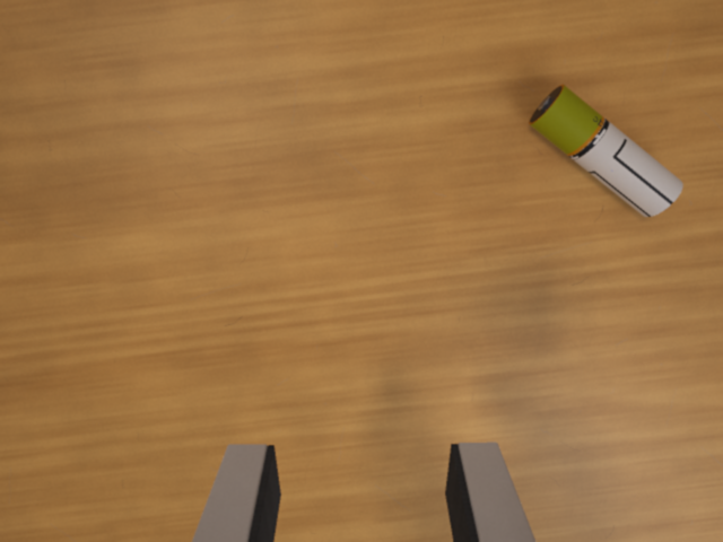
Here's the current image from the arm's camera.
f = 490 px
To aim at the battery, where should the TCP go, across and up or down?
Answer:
Right 4.1 inches, up 1.4 inches
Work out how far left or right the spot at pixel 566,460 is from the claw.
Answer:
Right 4.2 inches
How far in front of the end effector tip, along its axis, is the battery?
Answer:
5.2 inches
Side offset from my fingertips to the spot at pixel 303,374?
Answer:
Left 1.1 inches
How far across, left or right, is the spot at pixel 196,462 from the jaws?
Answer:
Left 3.4 inches
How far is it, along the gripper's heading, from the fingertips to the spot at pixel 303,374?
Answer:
4.4 inches
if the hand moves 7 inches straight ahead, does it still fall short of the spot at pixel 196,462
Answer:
No
